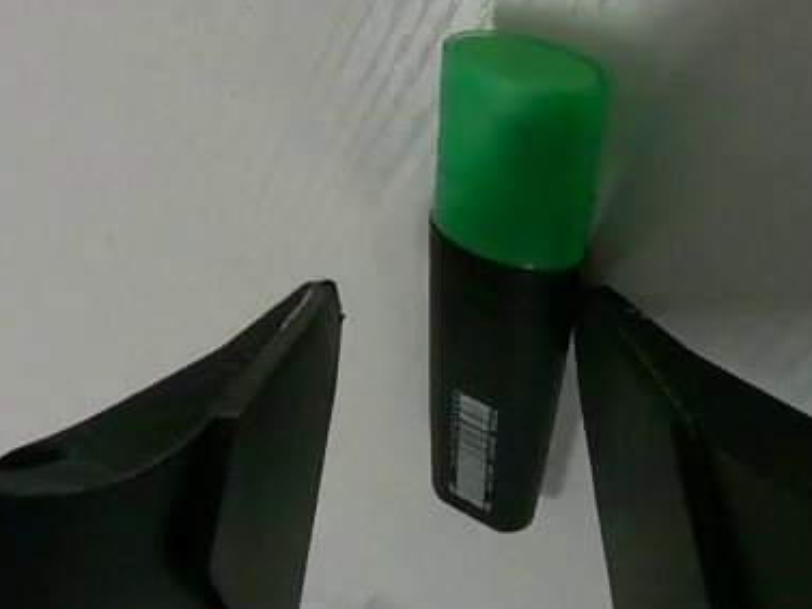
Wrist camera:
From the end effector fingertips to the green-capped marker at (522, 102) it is 46 mm.
